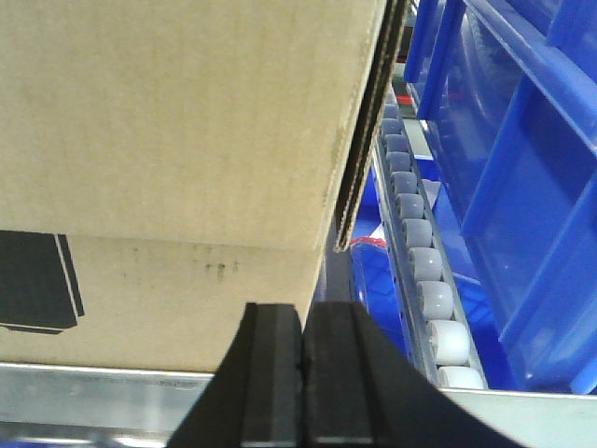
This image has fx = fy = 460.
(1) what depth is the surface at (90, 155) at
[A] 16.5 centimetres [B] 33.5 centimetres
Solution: A
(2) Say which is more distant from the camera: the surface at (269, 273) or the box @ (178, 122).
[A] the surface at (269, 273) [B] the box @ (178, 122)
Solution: A
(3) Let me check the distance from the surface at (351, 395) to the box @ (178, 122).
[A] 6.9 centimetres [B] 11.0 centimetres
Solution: B
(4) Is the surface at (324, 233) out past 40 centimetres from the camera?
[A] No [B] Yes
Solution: A
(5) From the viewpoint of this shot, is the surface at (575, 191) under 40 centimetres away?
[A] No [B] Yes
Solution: B
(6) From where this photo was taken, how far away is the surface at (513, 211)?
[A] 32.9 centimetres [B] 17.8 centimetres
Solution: A
